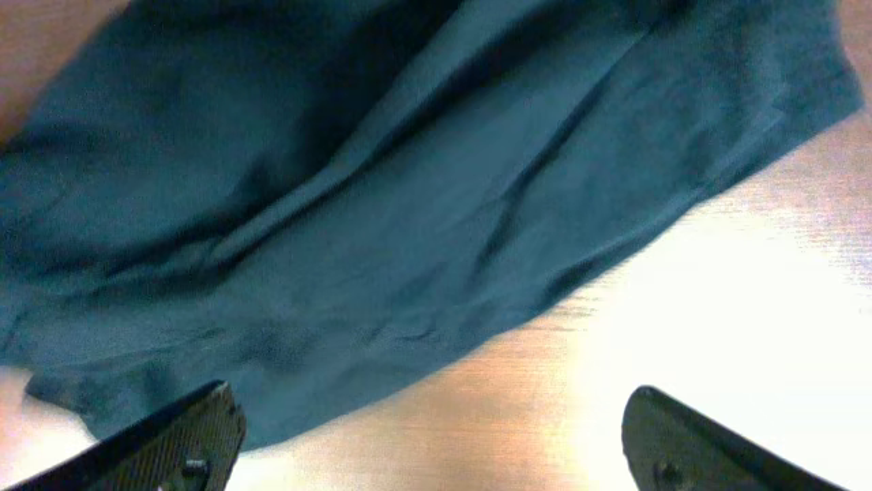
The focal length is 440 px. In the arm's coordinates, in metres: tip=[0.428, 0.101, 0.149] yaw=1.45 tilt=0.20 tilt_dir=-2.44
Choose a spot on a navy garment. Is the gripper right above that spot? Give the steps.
Navy garment: at (322, 182)
Spot straight below the gripper: (475, 227)
Error right in the picture ≈ -0.084 m
Error up in the picture ≈ 0.024 m
Picture right, in the arm's axes = (cos(yaw), sin(yaw)) = (cos(1.45), sin(1.45)) = (0.121, 0.993)
Picture up, in the arm's axes = (-sin(yaw), cos(yaw)) = (-0.993, 0.121)
Move = error right · picture right + error up · picture up = -0.084 · (0.121, 0.993) + 0.024 · (-0.993, 0.121) = (-0.034, -0.081) m
New position = tip + move = (0.428, 0.101) + (-0.034, -0.081) = (0.394, 0.020) m
Distance to move = √((-0.034)² + (-0.081)²) = 0.088 m
Lined up (within 0.02 m)? 0.088 ≥ 0.02, so no
